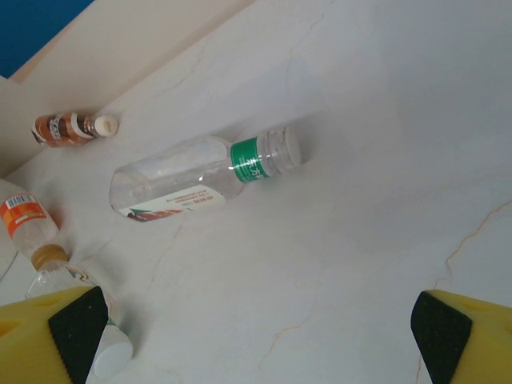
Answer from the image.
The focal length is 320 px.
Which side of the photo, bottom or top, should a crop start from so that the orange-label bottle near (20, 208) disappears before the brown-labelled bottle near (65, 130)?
Bottom
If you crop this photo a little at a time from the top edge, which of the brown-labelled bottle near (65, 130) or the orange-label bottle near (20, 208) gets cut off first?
The brown-labelled bottle
